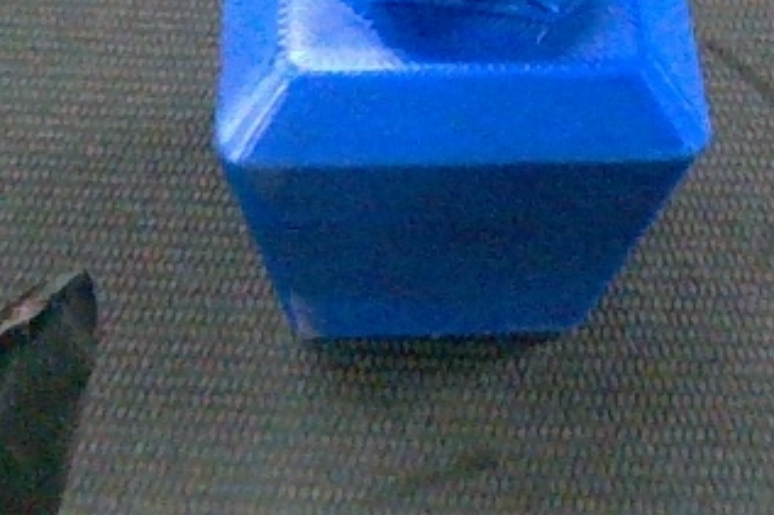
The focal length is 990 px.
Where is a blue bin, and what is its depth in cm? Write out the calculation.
Location: (465, 115)
Endpoints: (223, 38), (689, 27)
Size in the image = √((689 - 223)² + (38 - 27)²) = 466 px
Physical size ≈ 4.5 cm
Depth = focal length × physical size / size in the image = 990 × 4.5 / 466 = 9.6 cm
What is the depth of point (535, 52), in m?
0.092
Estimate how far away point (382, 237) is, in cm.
10.9
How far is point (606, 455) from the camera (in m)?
0.146
